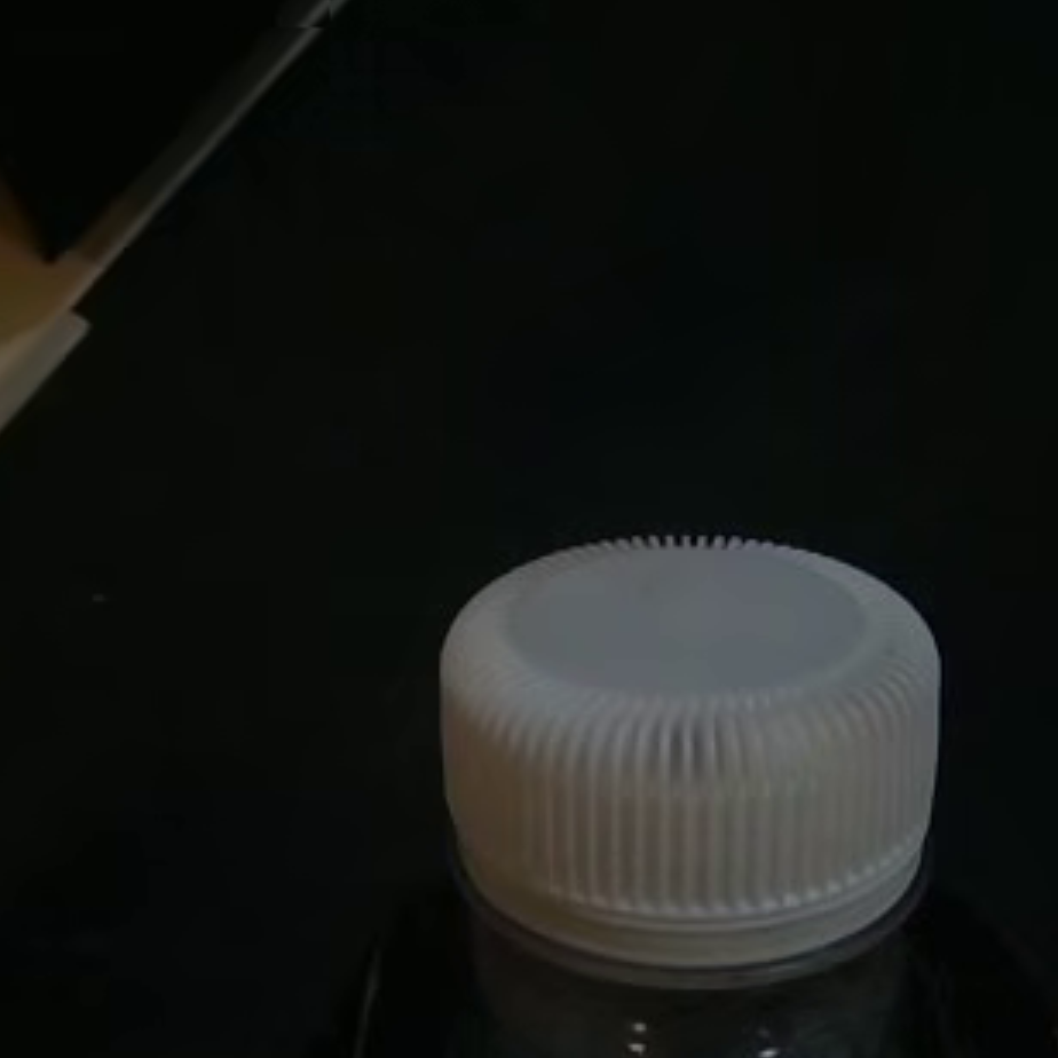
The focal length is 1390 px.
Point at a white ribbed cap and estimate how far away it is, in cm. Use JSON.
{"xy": [688, 747], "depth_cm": 6.8}
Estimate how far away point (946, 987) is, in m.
0.08
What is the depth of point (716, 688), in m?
0.07
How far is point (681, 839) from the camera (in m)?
0.07
